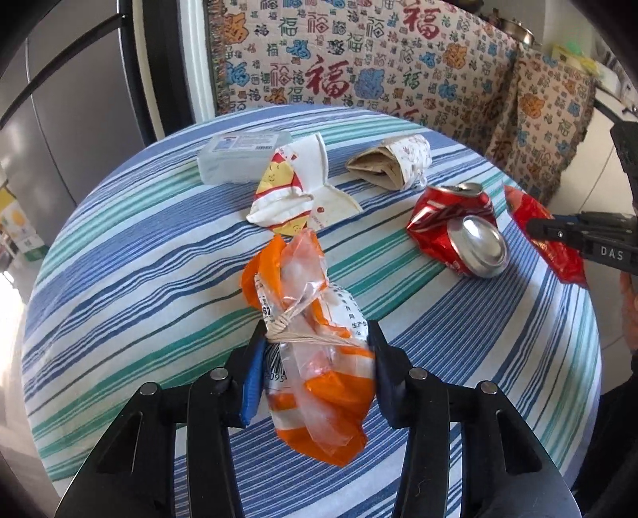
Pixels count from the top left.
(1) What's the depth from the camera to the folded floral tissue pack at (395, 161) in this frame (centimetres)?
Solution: 19.4
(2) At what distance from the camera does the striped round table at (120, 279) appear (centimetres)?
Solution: 14.1
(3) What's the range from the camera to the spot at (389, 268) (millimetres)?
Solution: 159
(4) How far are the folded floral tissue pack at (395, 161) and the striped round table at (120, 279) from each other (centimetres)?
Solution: 24.4
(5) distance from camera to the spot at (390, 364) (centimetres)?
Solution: 8.1
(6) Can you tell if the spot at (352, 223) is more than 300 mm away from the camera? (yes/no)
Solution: no
